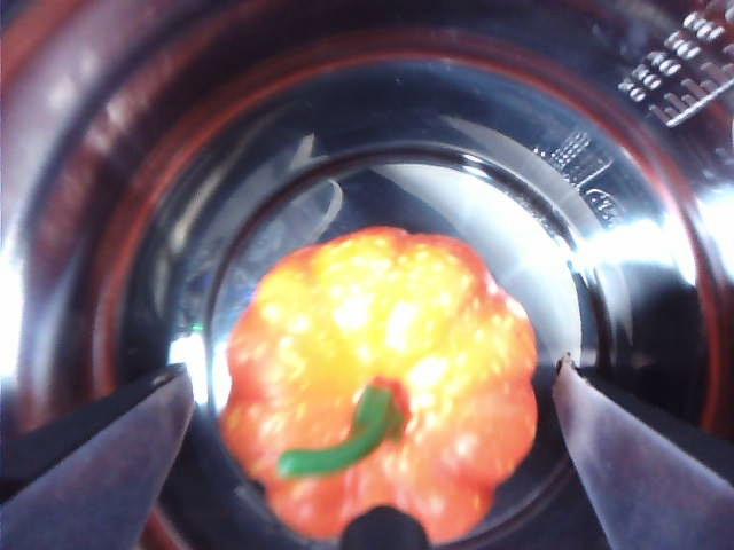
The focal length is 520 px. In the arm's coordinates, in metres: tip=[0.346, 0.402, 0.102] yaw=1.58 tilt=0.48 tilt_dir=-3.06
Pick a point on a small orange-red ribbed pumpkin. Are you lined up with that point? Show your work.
Small orange-red ribbed pumpkin: pixel (385, 440)
Going straight down, the gripper lands at: (375, 373)
Gap right in the picture ~ 0.003 m
Gap up in the picture ~ -0.011 m
Picture right, in the arm's axes = (cos(yaw), sin(yaw)) = (cos(1.58), sin(1.58)) = (-0.009, 1.000)
Picture up, in the arm's axes = (-sin(yaw), cos(yaw)) = (-1.000, -0.009)
Move = gap right * picture right + gap up * picture up = 0.003 * (-0.009, 1.000) + (-0.011) * (-1.000, -0.009) = (0.011, 0.003) m
Target = tip + move = (0.346, 0.402) + (0.011, 0.003) = (0.357, 0.405) m
Length of the move = sqrt(0.011**2 + 0.003**2) = 0.011 m
Lined up (within 0.02 m)? 0.011 < 0.02, so yes
